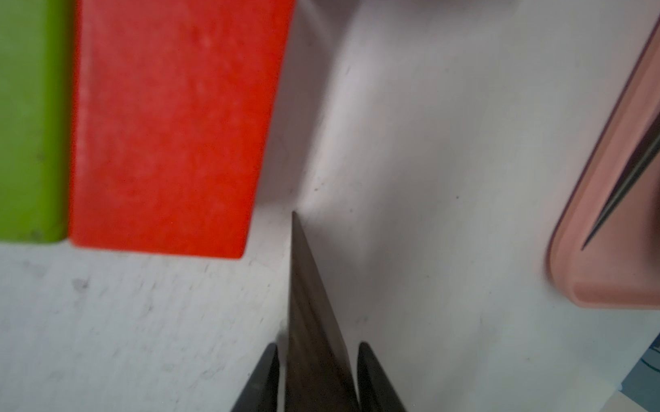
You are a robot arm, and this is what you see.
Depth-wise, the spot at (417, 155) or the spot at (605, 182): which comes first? The spot at (417, 155).
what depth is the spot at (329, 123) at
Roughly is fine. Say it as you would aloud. Eight centimetres.
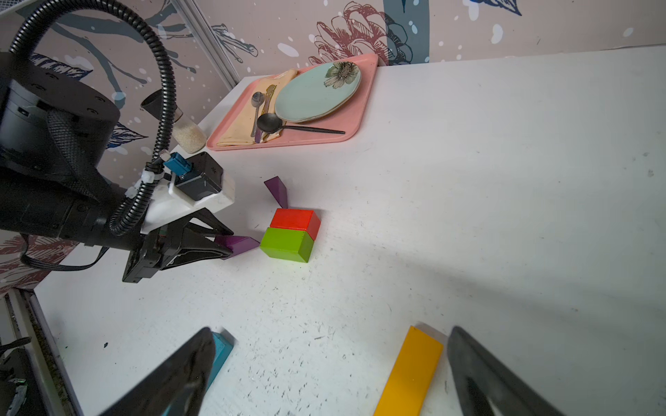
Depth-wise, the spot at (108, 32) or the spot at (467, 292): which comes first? The spot at (467, 292).
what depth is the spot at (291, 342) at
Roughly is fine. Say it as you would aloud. Twenty-five centimetres.
